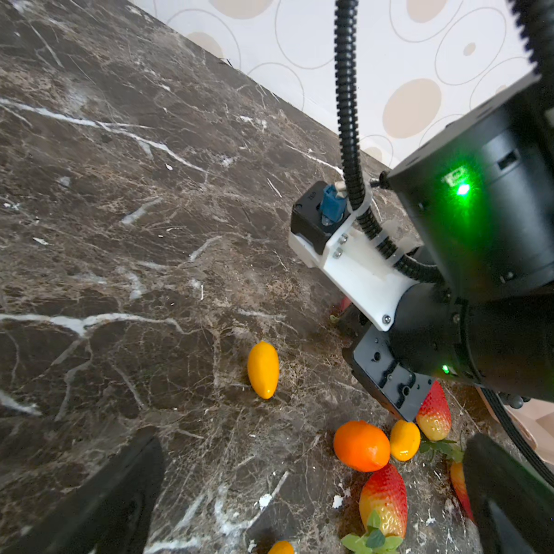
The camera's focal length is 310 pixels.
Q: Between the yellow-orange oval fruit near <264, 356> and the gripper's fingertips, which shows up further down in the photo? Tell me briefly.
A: In the photo, the gripper's fingertips appear further down.
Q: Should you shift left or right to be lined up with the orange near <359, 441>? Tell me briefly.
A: My answer: right.
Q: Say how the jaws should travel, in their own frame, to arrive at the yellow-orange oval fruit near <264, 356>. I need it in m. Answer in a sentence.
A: Move the gripper 0.033 meters left, 0.066 meters down and 0.121 meters forward.
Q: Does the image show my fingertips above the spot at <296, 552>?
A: Yes.
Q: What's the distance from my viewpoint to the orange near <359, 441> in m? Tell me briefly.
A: Looks like 0.236 meters.
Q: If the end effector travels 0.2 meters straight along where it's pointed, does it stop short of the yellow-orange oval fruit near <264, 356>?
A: no
